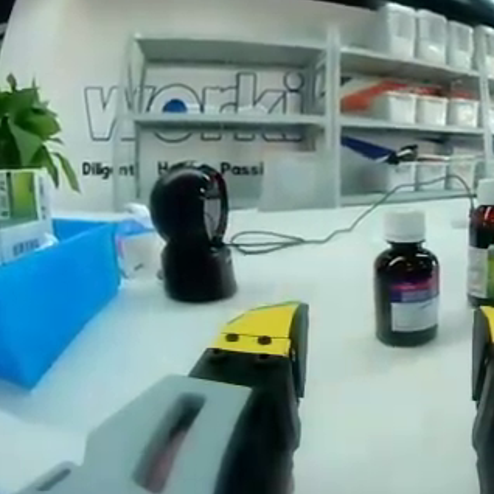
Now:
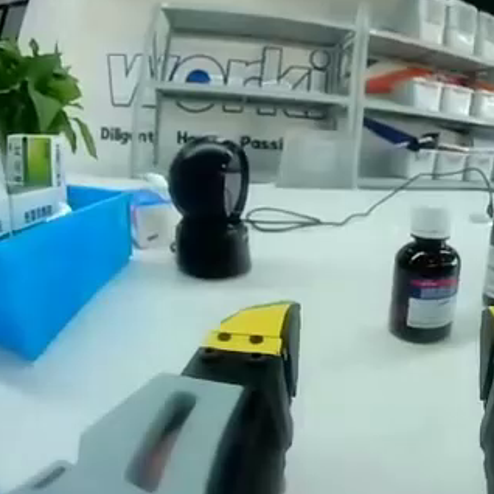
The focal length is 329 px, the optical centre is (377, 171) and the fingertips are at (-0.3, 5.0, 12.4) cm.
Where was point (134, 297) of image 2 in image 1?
[124, 324]
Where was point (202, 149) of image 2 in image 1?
[180, 175]
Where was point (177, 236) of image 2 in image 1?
[163, 263]
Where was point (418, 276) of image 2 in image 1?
[399, 281]
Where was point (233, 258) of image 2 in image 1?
[219, 280]
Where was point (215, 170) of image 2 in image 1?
[193, 194]
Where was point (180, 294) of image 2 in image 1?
[170, 318]
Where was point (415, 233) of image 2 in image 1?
[390, 239]
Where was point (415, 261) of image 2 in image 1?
[393, 267]
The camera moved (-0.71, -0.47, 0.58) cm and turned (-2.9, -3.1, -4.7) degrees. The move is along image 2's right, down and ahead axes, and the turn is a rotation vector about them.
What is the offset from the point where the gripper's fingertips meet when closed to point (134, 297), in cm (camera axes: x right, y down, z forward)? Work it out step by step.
Same point in image 1: (124, 324)
Lens distortion: too large to triangulate
Estimated depth ~ 19.8 cm
Right of the camera ~ -19.8 cm
Down from the camera ~ 10.2 cm
From the fingertips = (right, down, depth) - fingertips = (-19.8, 10.2, 19.8) - (-0.3, 5.0, 12.4) = (-19.5, 5.2, 7.4) cm
Between the fingers? no
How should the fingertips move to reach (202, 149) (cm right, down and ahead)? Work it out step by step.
Same point in image 1: (180, 175)
Lens distortion: too large to triangulate
Estimated depth ~ 26.6 cm
Right of the camera ~ -15.8 cm
Down from the camera ~ -2.0 cm
From the fingertips = (right, down, depth) - fingertips = (-15.8, -2.0, 26.6) - (-0.3, 5.0, 12.4) = (-15.5, -7.0, 14.2) cm
Between the fingers? no
